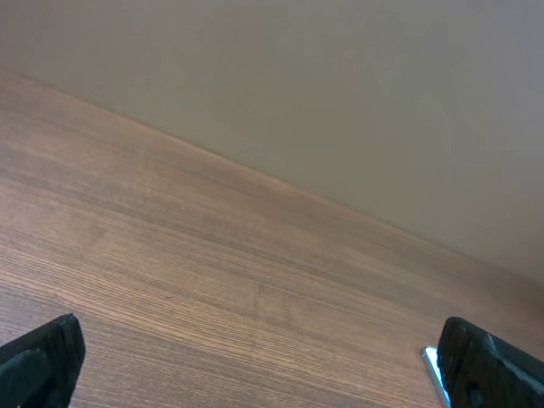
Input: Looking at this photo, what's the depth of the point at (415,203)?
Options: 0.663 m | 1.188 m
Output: 0.663 m
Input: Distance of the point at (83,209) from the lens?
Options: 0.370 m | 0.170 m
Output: 0.370 m
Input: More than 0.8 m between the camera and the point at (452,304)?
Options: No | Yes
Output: No
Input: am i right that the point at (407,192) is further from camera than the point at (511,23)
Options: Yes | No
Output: Yes
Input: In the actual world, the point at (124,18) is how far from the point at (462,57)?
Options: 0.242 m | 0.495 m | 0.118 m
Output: 0.495 m
